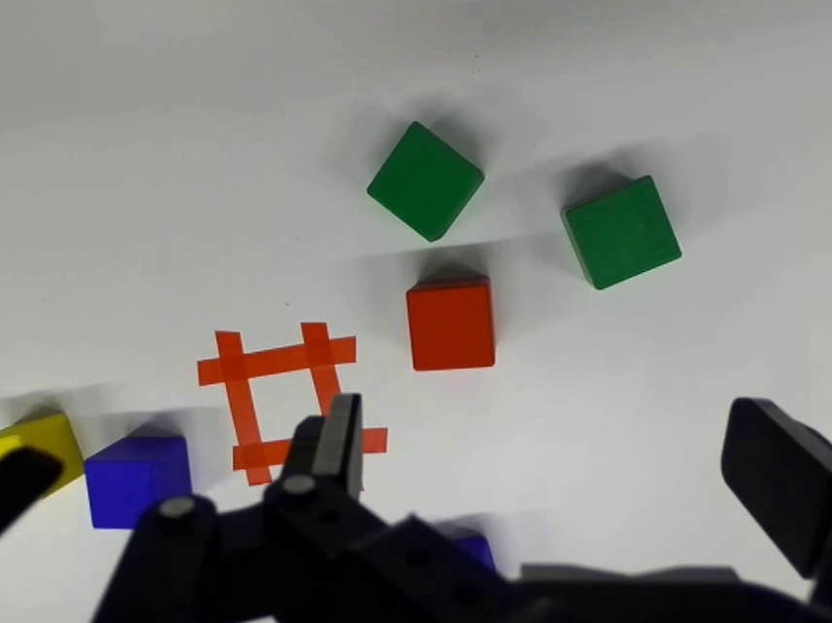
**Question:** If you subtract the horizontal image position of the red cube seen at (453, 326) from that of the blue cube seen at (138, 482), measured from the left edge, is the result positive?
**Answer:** no

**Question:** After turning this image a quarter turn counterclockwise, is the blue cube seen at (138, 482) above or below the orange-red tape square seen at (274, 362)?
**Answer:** below

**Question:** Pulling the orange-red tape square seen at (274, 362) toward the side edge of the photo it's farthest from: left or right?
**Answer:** right

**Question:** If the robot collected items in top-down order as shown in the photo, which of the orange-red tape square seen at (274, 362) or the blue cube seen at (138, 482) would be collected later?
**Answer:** the blue cube

